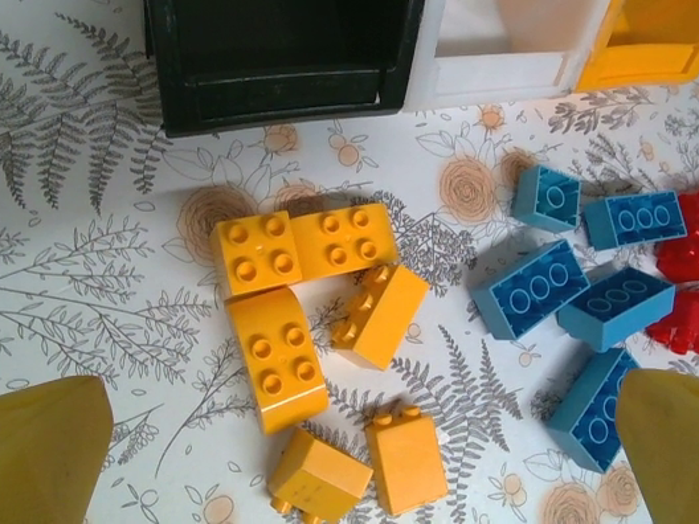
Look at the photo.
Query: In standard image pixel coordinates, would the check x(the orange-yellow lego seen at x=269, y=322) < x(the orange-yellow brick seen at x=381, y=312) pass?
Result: yes
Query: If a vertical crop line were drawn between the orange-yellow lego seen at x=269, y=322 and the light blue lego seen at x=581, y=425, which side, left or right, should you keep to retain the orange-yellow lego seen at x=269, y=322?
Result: left
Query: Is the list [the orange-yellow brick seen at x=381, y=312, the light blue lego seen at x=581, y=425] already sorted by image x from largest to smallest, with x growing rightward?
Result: no
